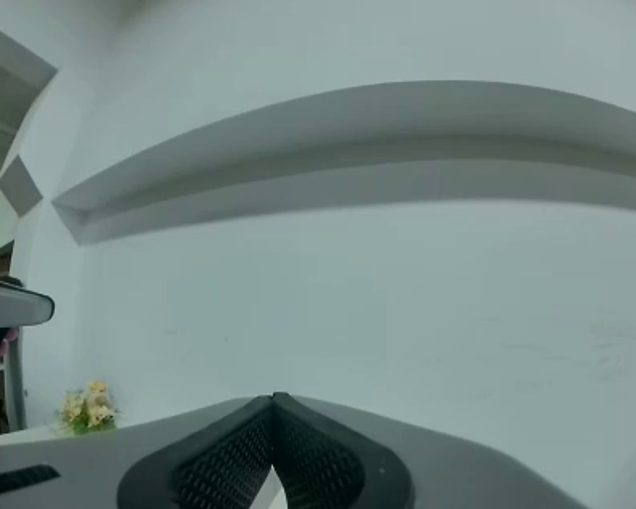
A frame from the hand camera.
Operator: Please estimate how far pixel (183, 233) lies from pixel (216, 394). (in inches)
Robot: Approximately 16.1 inches.
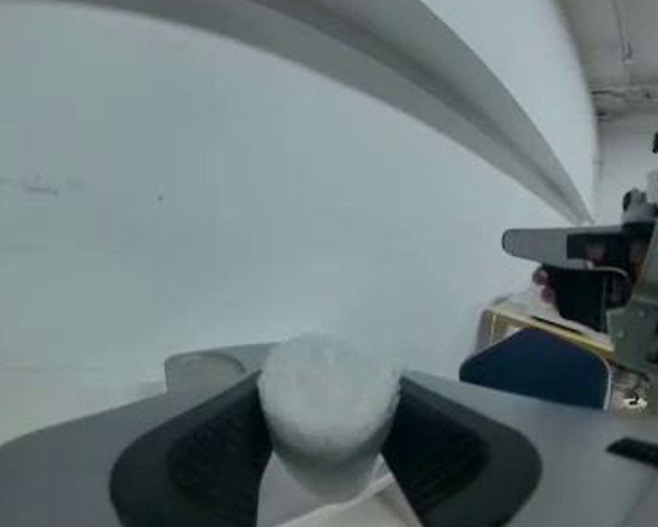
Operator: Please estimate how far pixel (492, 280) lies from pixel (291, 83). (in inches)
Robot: Approximately 45.6 inches.
